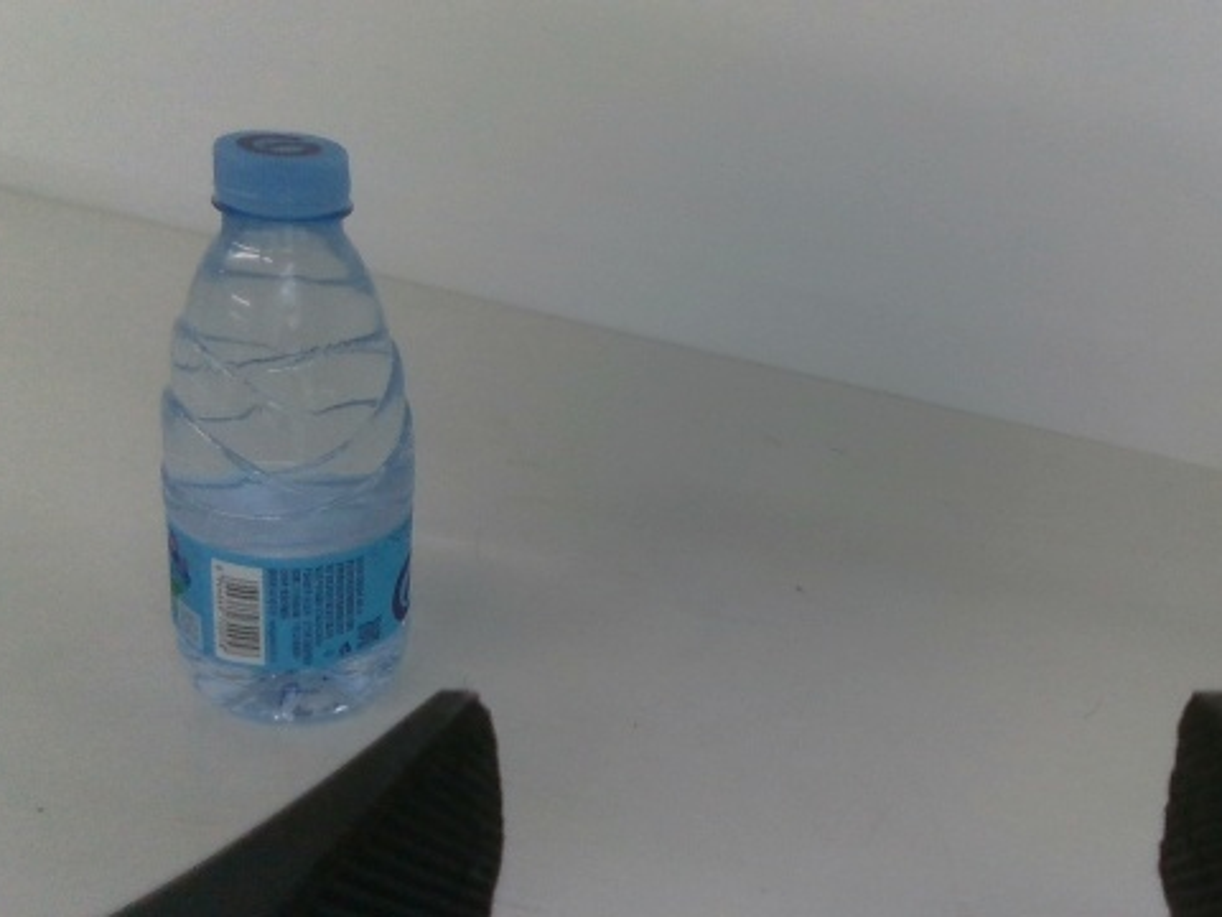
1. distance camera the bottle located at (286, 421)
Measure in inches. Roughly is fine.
I'd say 12 in.
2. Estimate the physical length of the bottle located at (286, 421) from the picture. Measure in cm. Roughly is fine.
17 cm or so.
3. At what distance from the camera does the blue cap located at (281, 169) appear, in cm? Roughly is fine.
It's about 28 cm away.
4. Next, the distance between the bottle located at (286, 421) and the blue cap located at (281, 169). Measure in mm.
Close to 65 mm.
